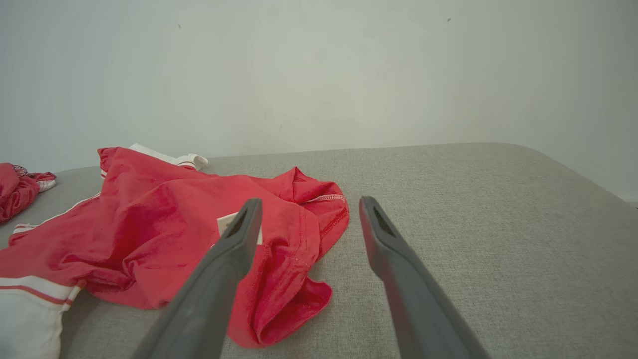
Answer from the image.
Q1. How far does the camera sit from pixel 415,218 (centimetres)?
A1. 26.1

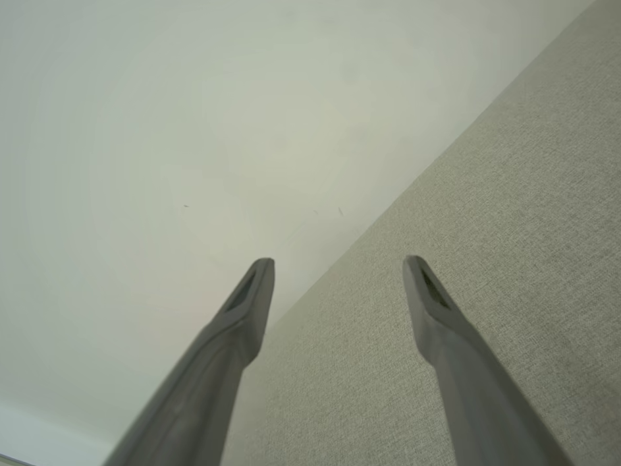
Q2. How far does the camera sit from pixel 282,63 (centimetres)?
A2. 54.7

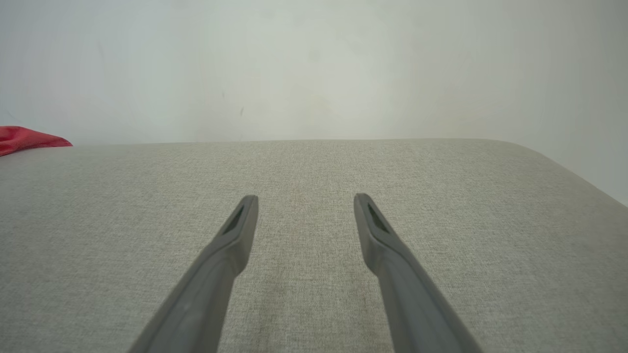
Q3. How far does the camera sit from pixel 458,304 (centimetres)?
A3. 14.0

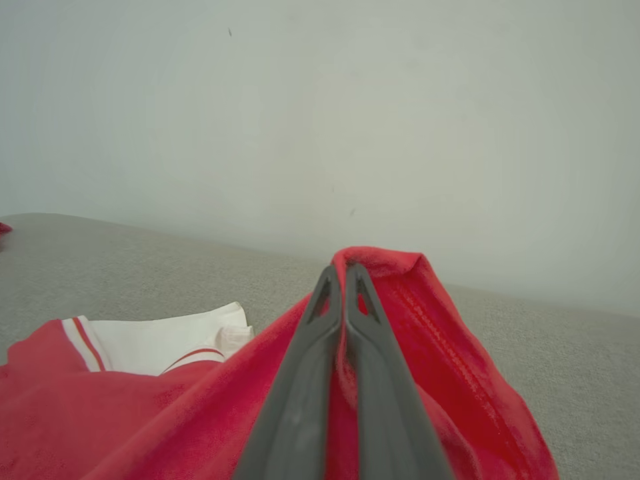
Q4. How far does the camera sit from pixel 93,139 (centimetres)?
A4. 65.2

